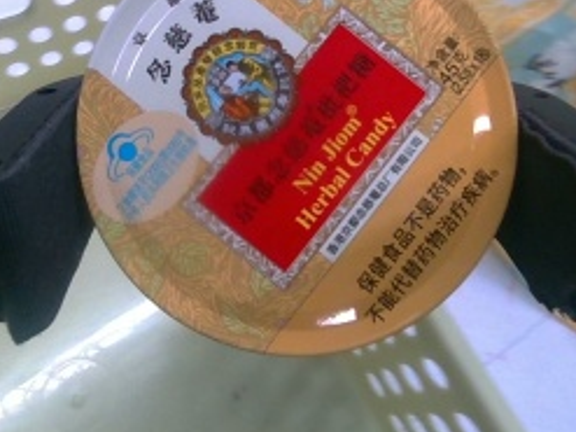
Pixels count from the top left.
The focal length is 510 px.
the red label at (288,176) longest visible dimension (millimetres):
31
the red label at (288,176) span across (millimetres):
13
